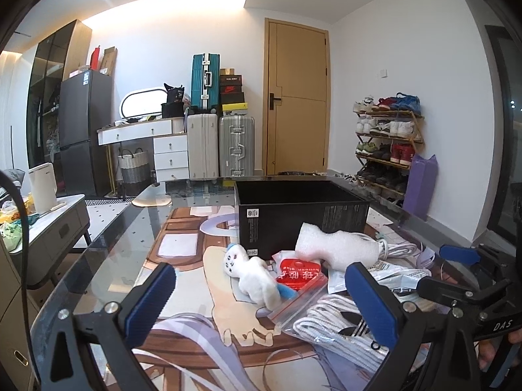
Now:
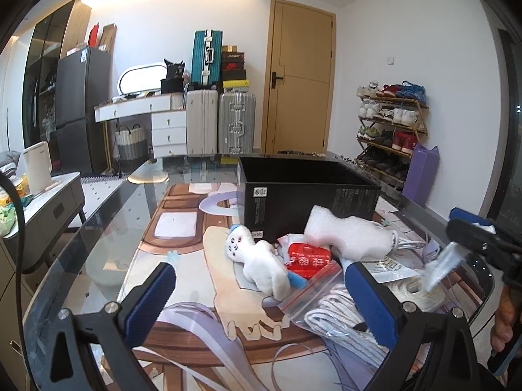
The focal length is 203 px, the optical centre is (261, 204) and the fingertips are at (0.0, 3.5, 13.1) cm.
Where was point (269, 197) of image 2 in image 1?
[261, 217]
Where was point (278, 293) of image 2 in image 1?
[269, 303]
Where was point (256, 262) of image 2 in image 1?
[249, 276]
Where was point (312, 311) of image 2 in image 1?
[300, 319]
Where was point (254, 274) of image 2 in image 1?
[248, 286]
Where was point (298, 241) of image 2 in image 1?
[289, 257]
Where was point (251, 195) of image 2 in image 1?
[245, 216]
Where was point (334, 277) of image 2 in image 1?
[322, 288]
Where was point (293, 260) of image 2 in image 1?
[284, 274]
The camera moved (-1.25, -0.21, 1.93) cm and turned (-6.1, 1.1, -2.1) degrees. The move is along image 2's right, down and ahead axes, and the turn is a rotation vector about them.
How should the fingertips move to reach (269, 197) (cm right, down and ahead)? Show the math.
In image 1: (261, 217)
Lens distortion: small
With the camera's turn undone = (261, 217) rotated by (6.1, -1.1, 2.1) degrees = (257, 195)
Disparity in x = 257 - 269 = -12 px
Pixels from centre = 257 - 261 = -4 px
Depth = (focal length * move right - pixels from centre * move ahead) / disparity = (203 * (-1.25) - (-4) * 1.93) / (-12) = (-253.75 - (-7.72)) / (-12) = -246.03 / (-12) = 20.5 cm
Right of the camera = (x - centre x) * depth / focal length = (269 - 261) * 20.5 / 203 = 0.8 cm
Down from the camera = (y - centre y) * depth / focal length = (197 - 204) * 20.5 / 203 = -0.7 cm
Offset = (right, down, depth) - fingertips = (0.8, -0.7, 20.5) - (0.0, 3.5, 13.1) = (0.8, -4.2, 7.4) cm
If I closed now, would that point be between the fingertips? no
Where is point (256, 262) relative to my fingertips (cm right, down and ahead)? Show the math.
In image 1: (249, 276)
Lens distortion: small
With the camera's turn undone = (249, 276) rotated by (6.1, -1.1, 2.1) degrees = (243, 252)
Disparity in x = 243 - 256 = -13 px
Pixels from centre = 243 - 261 = -18 px
Depth = (focal length * move right - pixels from centre * move ahead) / disparity = (203 * (-1.25) - (-18) * 1.93) / (-13) = (-253.75 - (-34.74)) / (-13) = -219.01 / (-13) = 16.8 cm
Right of the camera = (x - centre x) * depth / focal length = (256 - 261) * 16.8 / 203 = -0.4 cm
Down from the camera = (y - centre y) * depth / focal length = (262 - 204) * 16.8 / 203 = 4.8 cm
Offset = (right, down, depth) - fingertips = (-0.4, 4.8, 16.8) - (0.0, 3.5, 13.1) = (-0.4, 1.3, 3.7) cm
If I closed now, would that point be between the fingertips? no
